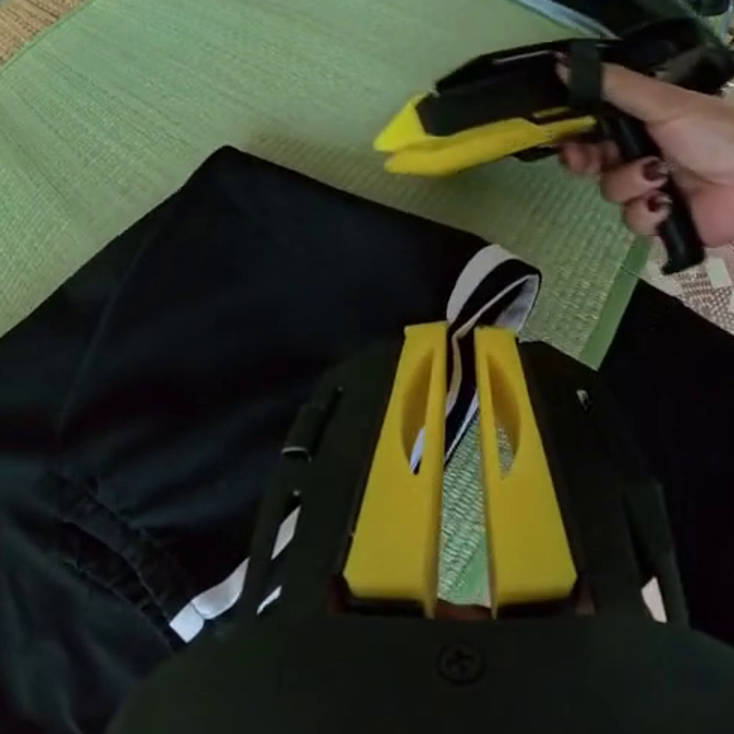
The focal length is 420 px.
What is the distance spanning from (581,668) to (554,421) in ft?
0.17

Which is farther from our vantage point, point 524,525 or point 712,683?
point 524,525

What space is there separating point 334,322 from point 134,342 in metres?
0.12

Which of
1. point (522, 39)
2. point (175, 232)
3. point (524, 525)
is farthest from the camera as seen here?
point (522, 39)

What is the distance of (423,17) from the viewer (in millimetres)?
339

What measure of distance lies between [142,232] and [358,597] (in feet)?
0.86

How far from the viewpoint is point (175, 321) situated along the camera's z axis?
23.3 cm

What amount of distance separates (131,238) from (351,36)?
268 millimetres

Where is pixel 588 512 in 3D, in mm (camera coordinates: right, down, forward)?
(39, 27, 67)

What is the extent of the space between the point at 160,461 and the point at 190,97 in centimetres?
28.7

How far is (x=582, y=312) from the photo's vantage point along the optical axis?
0.815 feet

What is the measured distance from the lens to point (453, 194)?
27.1 centimetres

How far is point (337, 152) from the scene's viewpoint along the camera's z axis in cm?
28.6

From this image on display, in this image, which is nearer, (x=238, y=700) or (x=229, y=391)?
(x=238, y=700)

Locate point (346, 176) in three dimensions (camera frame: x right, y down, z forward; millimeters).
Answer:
(-18, -131, 280)

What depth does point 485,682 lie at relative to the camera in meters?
0.04

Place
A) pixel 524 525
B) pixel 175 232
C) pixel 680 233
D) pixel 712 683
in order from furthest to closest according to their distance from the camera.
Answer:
1. pixel 175 232
2. pixel 680 233
3. pixel 524 525
4. pixel 712 683

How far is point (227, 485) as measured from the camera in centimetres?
21.3

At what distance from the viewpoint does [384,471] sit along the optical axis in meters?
0.08

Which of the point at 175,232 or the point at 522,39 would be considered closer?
the point at 175,232

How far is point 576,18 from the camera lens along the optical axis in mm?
343

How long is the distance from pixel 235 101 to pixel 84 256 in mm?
166

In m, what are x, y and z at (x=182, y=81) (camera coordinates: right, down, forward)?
(-0.174, -0.239, 0.308)
